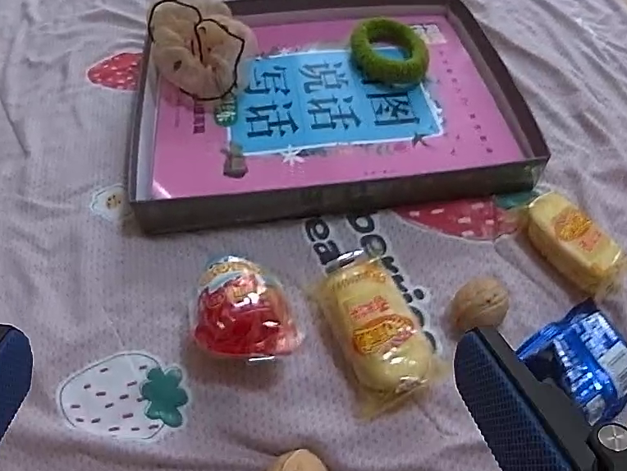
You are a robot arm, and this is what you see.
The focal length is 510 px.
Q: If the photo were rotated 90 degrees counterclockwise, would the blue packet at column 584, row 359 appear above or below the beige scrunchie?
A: Above
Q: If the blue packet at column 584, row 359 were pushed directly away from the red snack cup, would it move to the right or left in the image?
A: Right
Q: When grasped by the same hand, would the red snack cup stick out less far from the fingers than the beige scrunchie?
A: Yes
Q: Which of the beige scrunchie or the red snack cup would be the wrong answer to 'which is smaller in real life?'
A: The beige scrunchie
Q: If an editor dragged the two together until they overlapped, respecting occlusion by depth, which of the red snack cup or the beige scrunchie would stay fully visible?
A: The red snack cup
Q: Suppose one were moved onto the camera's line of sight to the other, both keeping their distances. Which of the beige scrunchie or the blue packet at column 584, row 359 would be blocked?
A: The beige scrunchie
